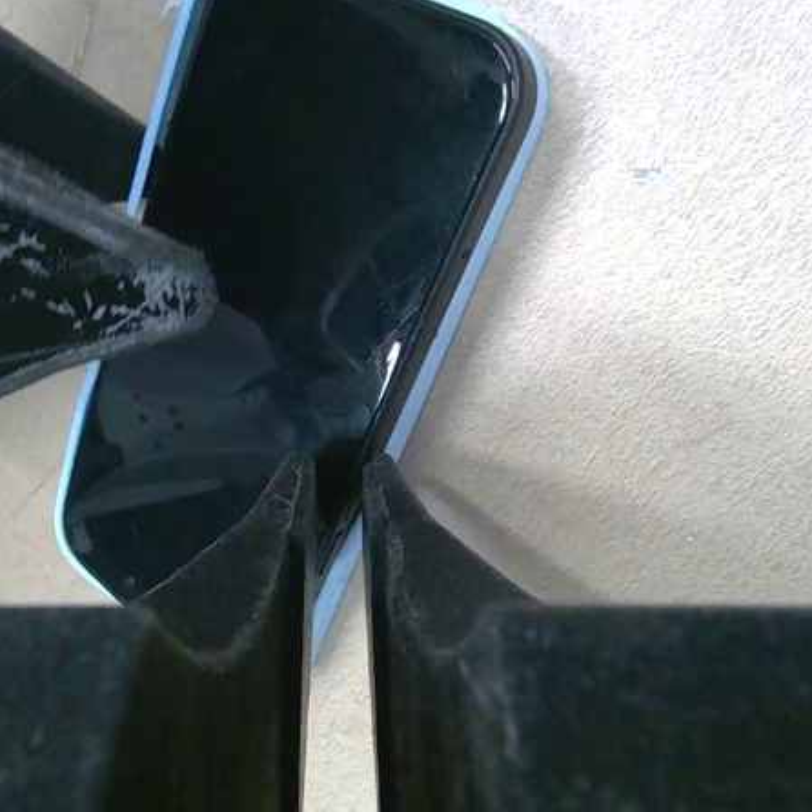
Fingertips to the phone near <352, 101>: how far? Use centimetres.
6.6 centimetres

